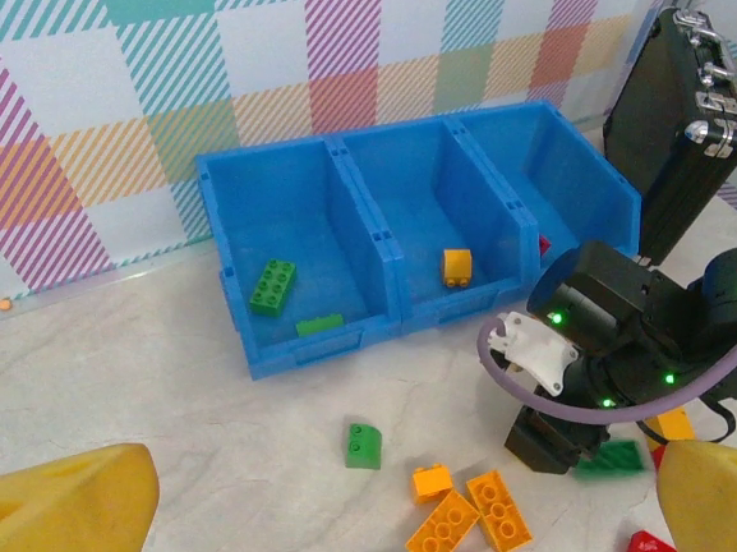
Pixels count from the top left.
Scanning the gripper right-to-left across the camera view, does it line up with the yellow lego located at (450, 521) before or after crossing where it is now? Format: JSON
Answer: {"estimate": "before"}
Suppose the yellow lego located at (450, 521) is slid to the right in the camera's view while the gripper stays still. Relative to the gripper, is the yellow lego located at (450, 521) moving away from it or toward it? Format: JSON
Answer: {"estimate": "away from it"}
